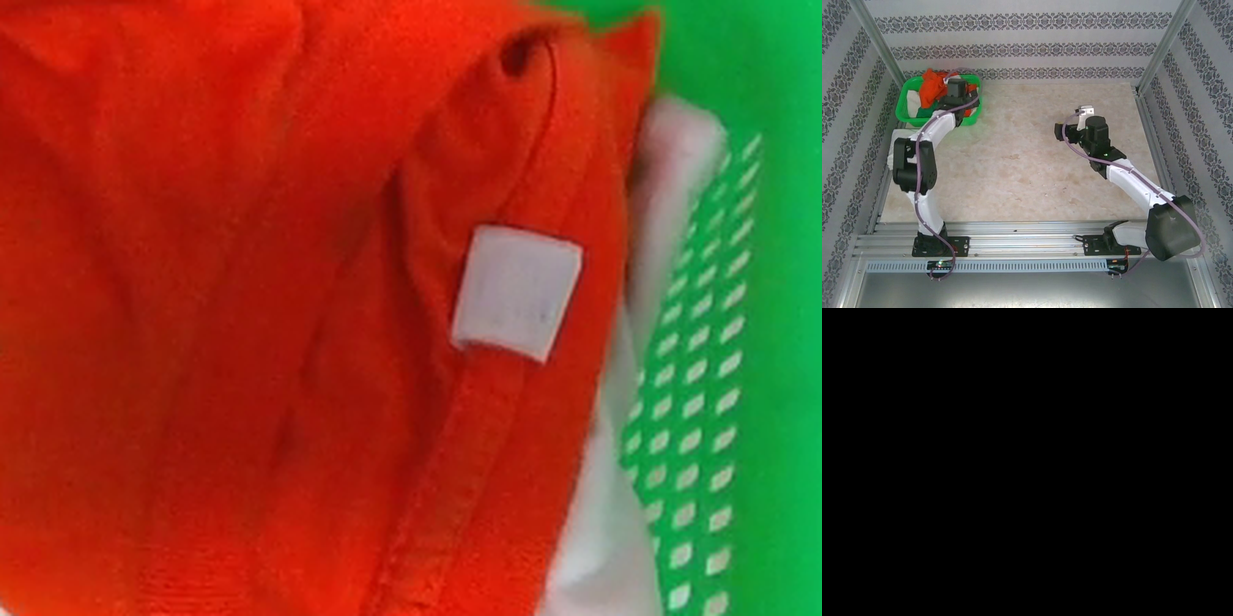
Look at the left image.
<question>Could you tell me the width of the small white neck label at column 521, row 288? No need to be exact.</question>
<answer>2 centimetres</answer>
